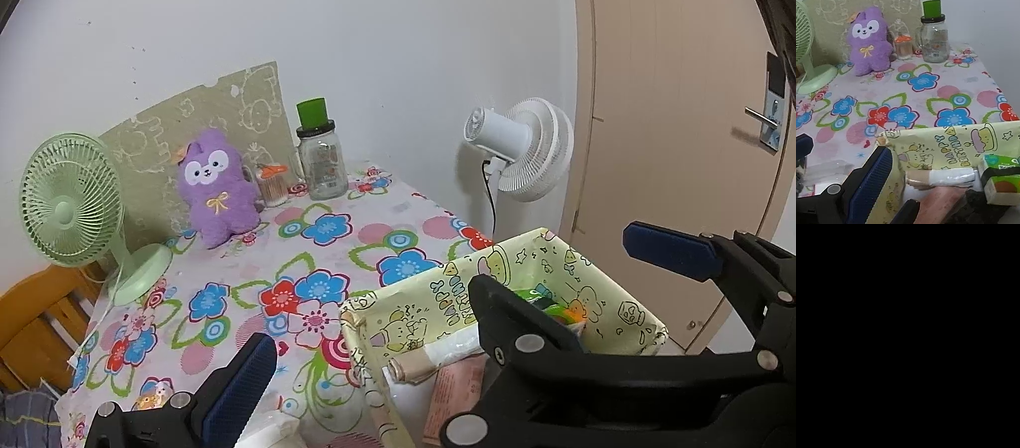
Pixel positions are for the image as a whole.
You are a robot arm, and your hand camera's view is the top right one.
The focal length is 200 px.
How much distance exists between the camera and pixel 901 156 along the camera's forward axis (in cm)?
26.9

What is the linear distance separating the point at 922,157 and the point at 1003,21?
63.7cm

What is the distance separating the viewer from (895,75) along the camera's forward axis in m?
0.57

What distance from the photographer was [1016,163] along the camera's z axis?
230 mm

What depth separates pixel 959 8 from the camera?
23.96 inches

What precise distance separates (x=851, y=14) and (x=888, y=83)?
322mm

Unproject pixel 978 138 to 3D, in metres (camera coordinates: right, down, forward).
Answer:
(0.087, 0.034, 0.232)

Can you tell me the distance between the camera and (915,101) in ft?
1.50

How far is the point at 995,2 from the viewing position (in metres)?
0.58

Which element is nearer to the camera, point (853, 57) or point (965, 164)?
point (965, 164)

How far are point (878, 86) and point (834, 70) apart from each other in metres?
0.24

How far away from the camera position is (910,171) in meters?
0.27

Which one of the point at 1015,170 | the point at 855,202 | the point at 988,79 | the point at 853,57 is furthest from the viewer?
the point at 853,57

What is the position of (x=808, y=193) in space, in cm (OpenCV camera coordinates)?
(-19.7, 15.1, 31.3)

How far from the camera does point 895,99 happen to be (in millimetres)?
478

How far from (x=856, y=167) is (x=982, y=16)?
641 millimetres

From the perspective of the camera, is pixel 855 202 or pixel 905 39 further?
pixel 905 39
